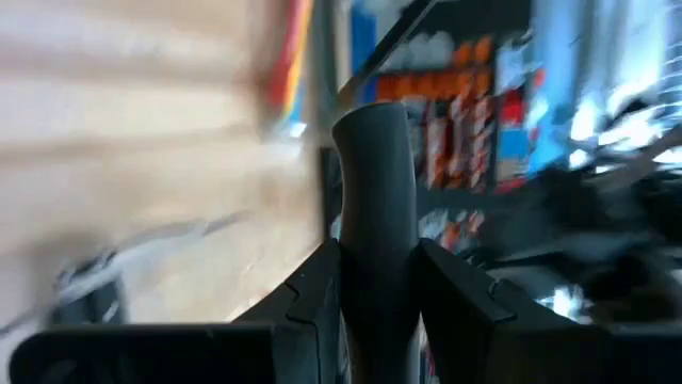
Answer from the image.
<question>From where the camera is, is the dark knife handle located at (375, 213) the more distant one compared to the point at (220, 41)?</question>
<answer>No.</answer>
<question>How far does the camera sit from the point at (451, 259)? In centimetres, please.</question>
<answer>About 8.6 centimetres.</answer>
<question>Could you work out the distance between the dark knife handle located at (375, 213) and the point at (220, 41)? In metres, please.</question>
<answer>Straight line: 0.330 metres.</answer>
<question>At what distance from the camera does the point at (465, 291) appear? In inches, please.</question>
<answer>2.7 inches from the camera.</answer>
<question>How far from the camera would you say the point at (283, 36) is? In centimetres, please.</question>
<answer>The depth is 42.1 centimetres.</answer>
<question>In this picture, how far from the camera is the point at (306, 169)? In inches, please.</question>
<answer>I'd say 21.8 inches.</answer>
